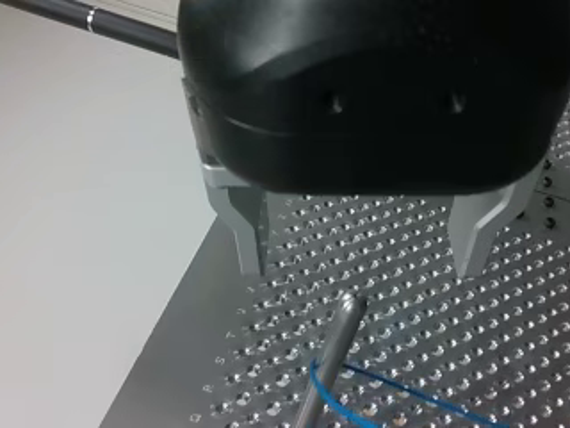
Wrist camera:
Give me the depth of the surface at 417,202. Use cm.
48.8 centimetres.
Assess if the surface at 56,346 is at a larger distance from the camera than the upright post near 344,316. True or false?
True.
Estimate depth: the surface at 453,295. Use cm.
42.1 centimetres.
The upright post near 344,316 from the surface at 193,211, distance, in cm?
28.2 centimetres.
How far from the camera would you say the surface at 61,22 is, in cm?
67.4 centimetres.
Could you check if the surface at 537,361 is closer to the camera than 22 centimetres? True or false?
False.
